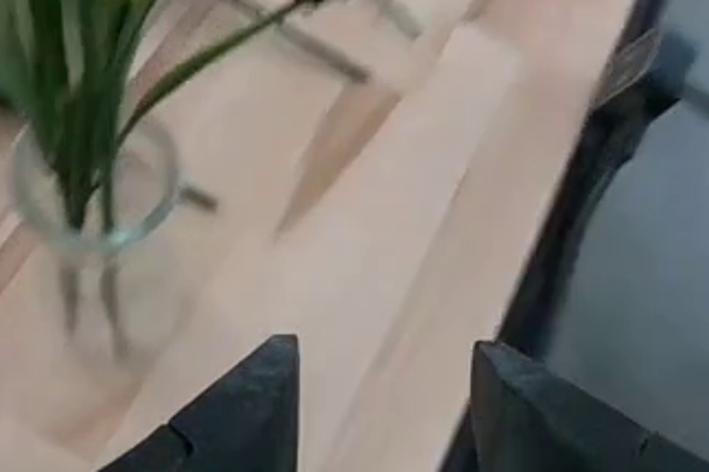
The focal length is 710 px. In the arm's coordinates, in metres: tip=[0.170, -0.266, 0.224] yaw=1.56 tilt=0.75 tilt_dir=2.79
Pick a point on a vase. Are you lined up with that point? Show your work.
Vase: at (114, 280)
Going straight down, the gripper lands at: (202, 462)
Offset right in the image ≈ -0.045 m
Offset up in the image ≈ 0.081 m
Image right, in the arm's axes = (cos(yaw), sin(yaw)) = (cos(1.56), sin(1.56)) = (0.011, 1.000)
Image up, in the arm's axes = (-sin(yaw), cos(yaw)) = (-1.000, 0.011)
Move = offset right × image right + offset up × image up = -0.045 × (0.011, 1.000) + 0.081 × (-1.000, 0.011) = (-0.081, -0.044) m
New position = tip + move = (0.170, -0.266) + (-0.081, -0.044) = (0.089, -0.310) m
Length of the move = √((-0.081)² + (-0.044)²) = 0.092 m
Lined up (within 0.02 m)? 0.092 ≥ 0.02, so no
